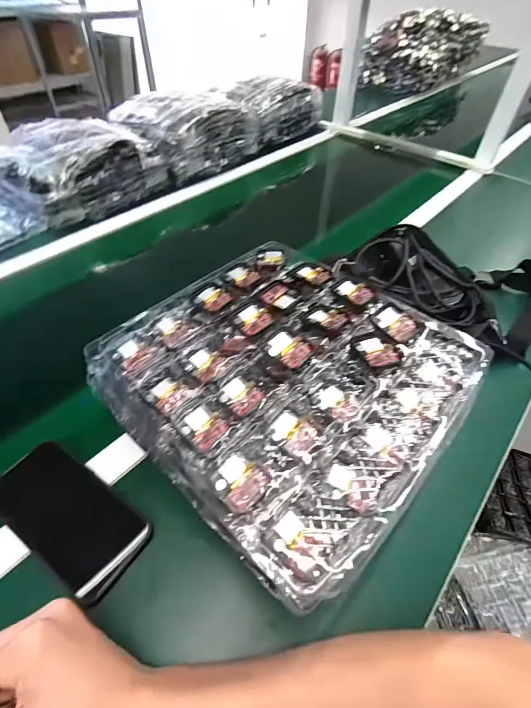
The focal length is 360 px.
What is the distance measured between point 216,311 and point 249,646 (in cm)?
29.5

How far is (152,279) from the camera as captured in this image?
0.881m

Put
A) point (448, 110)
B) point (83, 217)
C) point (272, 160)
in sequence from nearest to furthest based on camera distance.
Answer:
point (83, 217)
point (272, 160)
point (448, 110)

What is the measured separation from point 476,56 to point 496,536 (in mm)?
2056

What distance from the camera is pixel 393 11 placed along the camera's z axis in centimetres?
136.0

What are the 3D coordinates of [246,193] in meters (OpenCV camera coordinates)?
(-0.056, -0.462, 1.021)

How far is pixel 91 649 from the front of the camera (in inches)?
9.17

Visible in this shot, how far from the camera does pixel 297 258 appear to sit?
1.400ft

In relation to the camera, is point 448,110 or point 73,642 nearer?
point 73,642

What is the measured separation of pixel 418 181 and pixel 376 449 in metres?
1.246

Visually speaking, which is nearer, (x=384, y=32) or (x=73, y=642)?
(x=73, y=642)

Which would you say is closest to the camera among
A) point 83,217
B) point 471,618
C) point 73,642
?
point 73,642

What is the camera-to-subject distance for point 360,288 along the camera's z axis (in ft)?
1.273

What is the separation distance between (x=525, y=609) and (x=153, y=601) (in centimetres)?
99.5

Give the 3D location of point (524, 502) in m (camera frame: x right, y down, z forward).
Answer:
(0.768, 0.440, 1.054)

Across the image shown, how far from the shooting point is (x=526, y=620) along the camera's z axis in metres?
0.849

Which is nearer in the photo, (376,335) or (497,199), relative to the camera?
(376,335)

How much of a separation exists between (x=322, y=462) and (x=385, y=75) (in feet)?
5.560

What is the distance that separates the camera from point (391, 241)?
0.514 metres

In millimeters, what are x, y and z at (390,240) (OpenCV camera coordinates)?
(179, -164, 512)

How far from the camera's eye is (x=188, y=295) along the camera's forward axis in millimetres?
387

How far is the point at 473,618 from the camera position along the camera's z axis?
859 mm

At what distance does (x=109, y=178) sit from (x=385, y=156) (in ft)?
2.750
